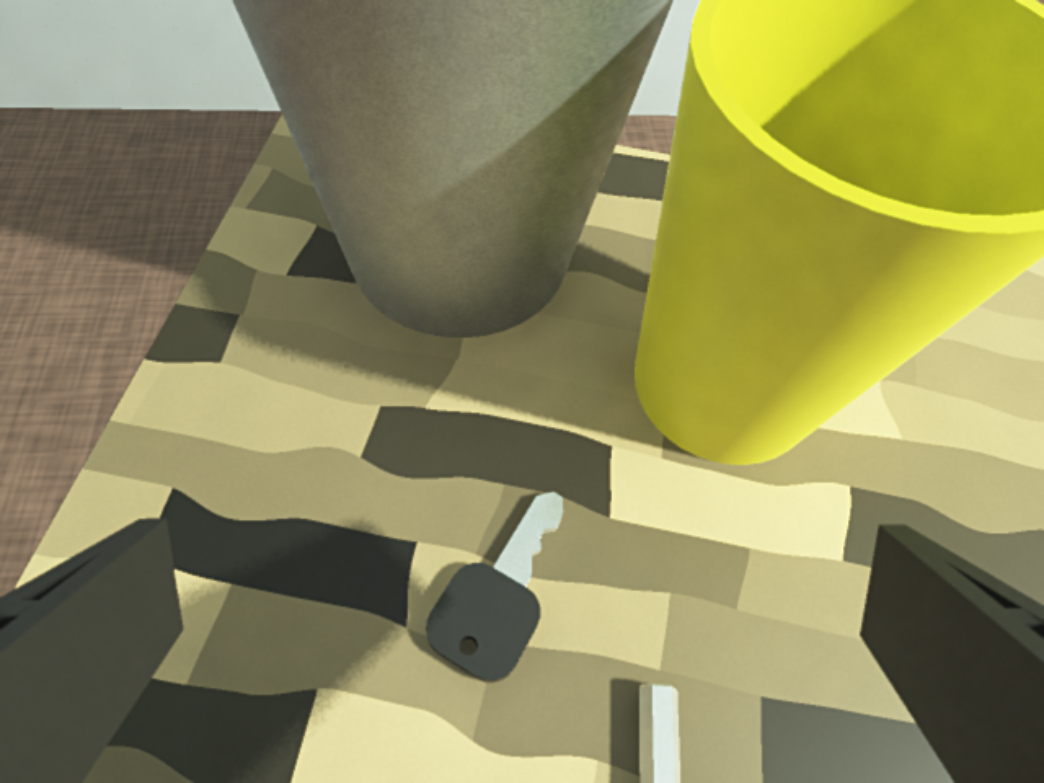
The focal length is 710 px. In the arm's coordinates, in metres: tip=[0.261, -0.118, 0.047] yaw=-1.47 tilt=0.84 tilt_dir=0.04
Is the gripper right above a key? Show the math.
Key: pixel (495, 601)
Going straight down, the gripper lands at: (503, 658)
Offset right in the image ≈ -0.003 m
Offset up in the image ≈ 0.012 m
Image right, in the arm's axes = (cos(yaw), sin(yaw)) = (cos(-1.47), sin(-1.47)) = (0.101, -0.995)
Image up, in the arm's axes = (-sin(yaw), cos(yaw)) = (0.995, 0.101)
Move = offset right × image right + offset up × image up = -0.003 × (0.101, -0.995) + 0.012 × (0.995, 0.101) = (0.012, 0.004) m
Target = tip + move = (0.261, -0.118) + (0.012, 0.004) = (0.273, -0.114) m
Distance to move = √(0.012² + 0.004²) = 0.013 m
Lined up (within 0.02 m)? 0.013 < 0.02, so yes
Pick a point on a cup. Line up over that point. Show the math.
Cup: pixel (813, 250)
Going straight down, the gripper lands at: (503, 658)
Offset right in the image ≈ 0.042 m
Offset up in the image ≈ 0.044 m
Image right, in the arm's axes = (cos(yaw), sin(yaw)) = (cos(-1.47), sin(-1.47)) = (0.101, -0.995)
Image up, in the arm's axes = (-sin(yaw), cos(yaw)) = (0.995, 0.101)
Move = offset right × image right + offset up × image up = 0.042 × (0.101, -0.995) + 0.044 × (0.995, 0.101) = (0.048, -0.037) m
Target = tip + move = (0.261, -0.118) + (0.048, -0.037) = (0.309, -0.155) m
Distance to move = √(0.048² + (-0.037)²) = 0.061 m
Lined up before the move (within 0.02 m)? 0.061 ≥ 0.02, so no
